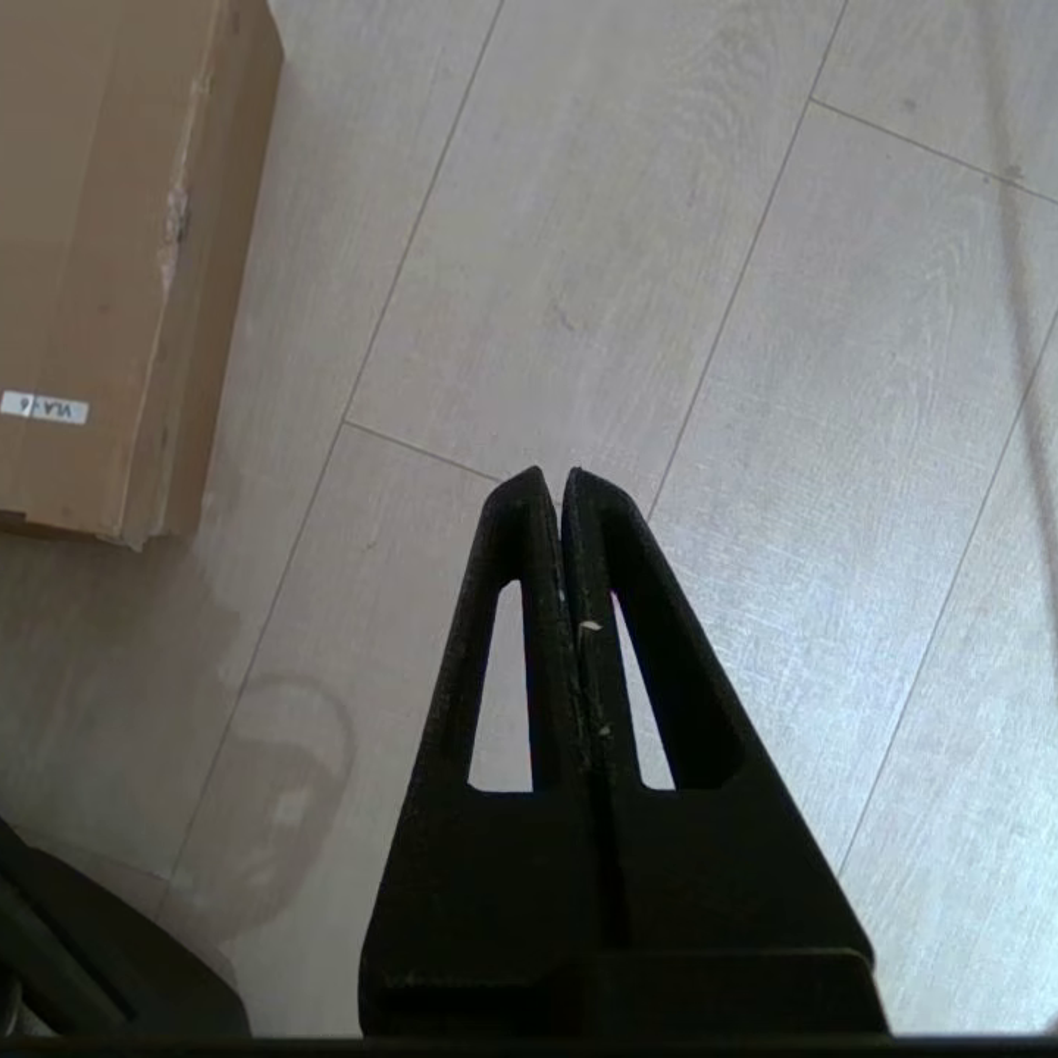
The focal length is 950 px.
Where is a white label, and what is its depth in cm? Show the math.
Location: (34, 406)
Opposite edges: (1, 402), (87, 413)
Size in the image = √((87 − 1)² + (413 − 402)²) = 87 px
Physical size ≈ 4.2 cm
Depth = focal length × physical size / size in the image = 950 × 4.2 / 87 = 45.9 cm
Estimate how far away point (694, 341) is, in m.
0.643
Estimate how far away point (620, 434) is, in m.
0.645
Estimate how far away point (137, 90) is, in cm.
47.4
